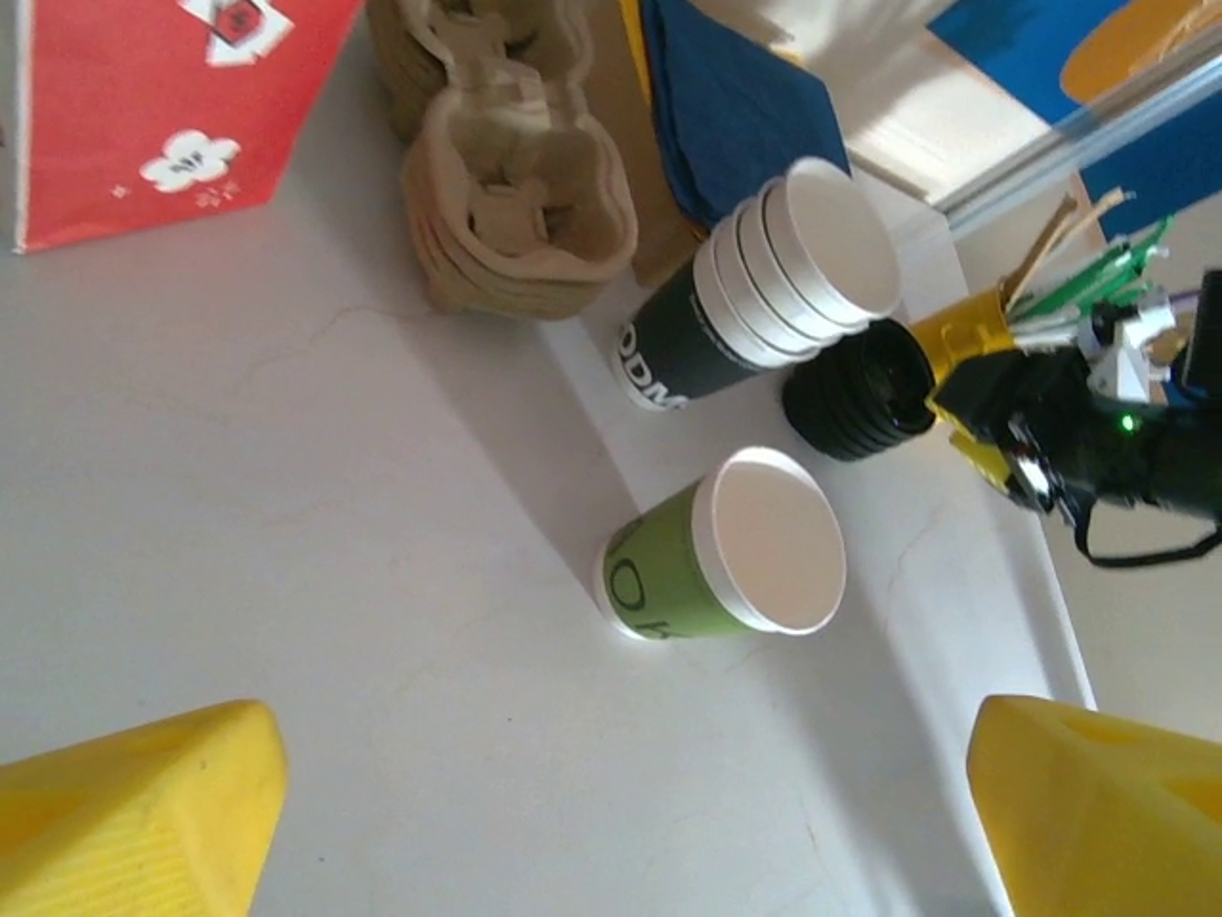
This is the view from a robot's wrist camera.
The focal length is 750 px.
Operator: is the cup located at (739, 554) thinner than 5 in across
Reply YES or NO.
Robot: YES
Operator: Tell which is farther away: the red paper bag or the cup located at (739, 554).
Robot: cup
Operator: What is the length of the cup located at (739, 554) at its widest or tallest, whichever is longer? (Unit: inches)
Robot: 4.8
